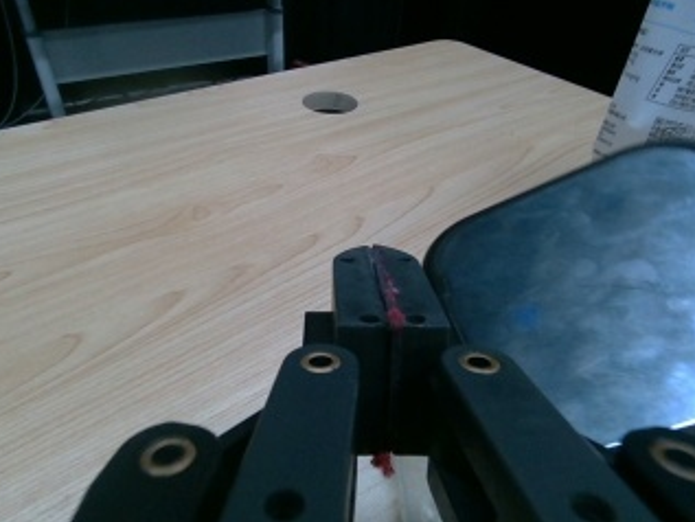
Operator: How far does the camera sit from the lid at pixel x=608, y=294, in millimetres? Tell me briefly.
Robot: Around 108 millimetres.
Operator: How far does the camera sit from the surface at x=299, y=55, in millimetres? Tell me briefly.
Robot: Around 1699 millimetres.
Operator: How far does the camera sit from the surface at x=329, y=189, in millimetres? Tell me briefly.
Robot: Around 317 millimetres.
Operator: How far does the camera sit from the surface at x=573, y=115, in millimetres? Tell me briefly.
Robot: Around 442 millimetres.
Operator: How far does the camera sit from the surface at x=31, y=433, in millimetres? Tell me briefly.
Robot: Around 174 millimetres.
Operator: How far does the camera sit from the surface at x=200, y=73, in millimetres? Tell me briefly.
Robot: Around 1549 millimetres.
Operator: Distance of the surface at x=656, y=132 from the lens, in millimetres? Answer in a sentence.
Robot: The surface at x=656, y=132 sits about 240 millimetres away.
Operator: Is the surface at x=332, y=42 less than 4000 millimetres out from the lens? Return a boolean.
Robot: True
